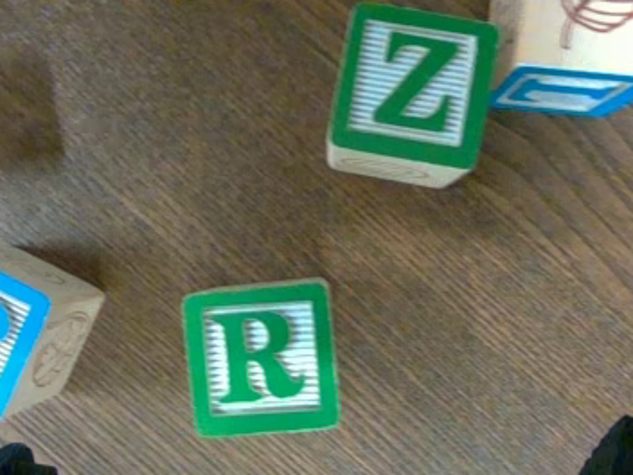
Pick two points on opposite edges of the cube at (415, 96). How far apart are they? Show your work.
Actual size ≈ 3.0 cm
Endpoints: (339, 83), (485, 109)
Apparent size = √((485 - 339)² + (109 - 83)²) = 148 px
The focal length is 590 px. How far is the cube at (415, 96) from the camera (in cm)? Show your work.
Distance from the camera = focal length × actual size / apparent size = 590 × 3.0 / 148 = 12.0 cm
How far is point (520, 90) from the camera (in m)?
0.133
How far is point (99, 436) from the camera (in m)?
0.155
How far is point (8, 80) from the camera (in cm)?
15.6
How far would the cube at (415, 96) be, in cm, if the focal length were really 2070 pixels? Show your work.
Distance from the camera = focal length × actual size / apparent size = 2070 × 3.0 / 148 = 42.0 cm
